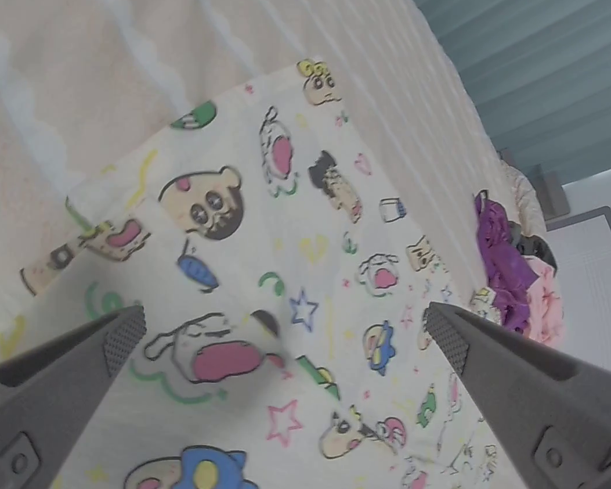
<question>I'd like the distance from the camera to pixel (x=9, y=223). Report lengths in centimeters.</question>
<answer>8.5cm</answer>
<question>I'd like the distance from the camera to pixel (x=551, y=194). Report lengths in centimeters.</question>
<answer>142.5cm</answer>
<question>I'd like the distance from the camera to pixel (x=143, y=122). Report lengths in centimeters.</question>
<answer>13.2cm</answer>
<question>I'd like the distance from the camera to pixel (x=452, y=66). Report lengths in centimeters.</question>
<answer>95.5cm</answer>
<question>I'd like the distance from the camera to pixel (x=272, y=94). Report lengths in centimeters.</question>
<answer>20.2cm</answer>
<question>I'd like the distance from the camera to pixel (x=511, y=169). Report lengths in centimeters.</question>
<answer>125.9cm</answer>
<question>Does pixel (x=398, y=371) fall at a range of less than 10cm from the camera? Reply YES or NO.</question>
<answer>NO</answer>
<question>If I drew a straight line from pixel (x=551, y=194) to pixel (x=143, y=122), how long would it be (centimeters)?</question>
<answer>196.0cm</answer>
